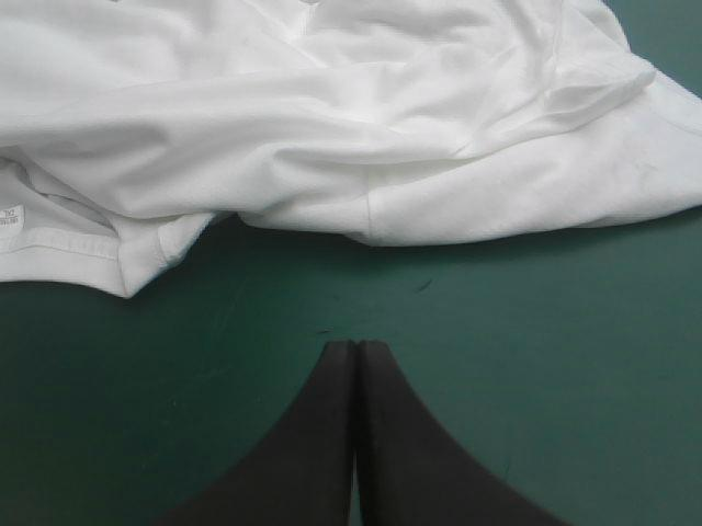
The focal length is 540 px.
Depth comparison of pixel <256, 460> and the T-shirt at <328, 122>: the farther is the T-shirt at <328, 122>.
